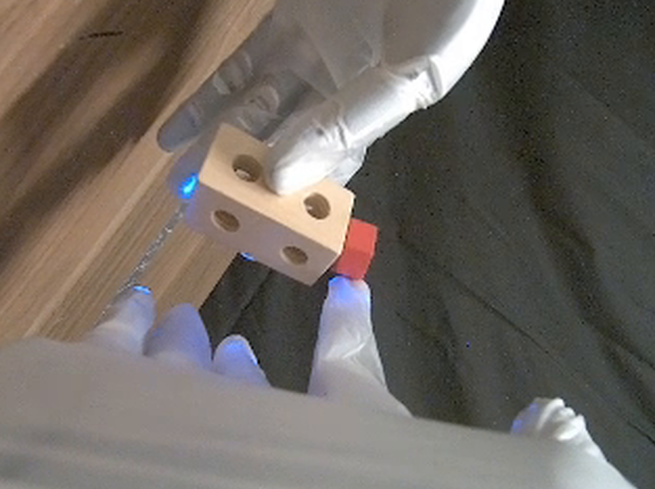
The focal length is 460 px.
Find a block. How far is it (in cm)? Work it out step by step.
Pixel: (279, 220)
Edges: (200, 172), (343, 241)
Size in the image = √((343 − 200)² + (241 − 172)²) = 159 px
Actual size ≈ 6.0 cm
Depth = focal length × actual size / size in the image = 460 × 6.0 / 159 = 17.4 cm
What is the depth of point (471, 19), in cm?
19.2
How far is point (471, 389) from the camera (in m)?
0.685
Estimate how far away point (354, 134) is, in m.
0.194
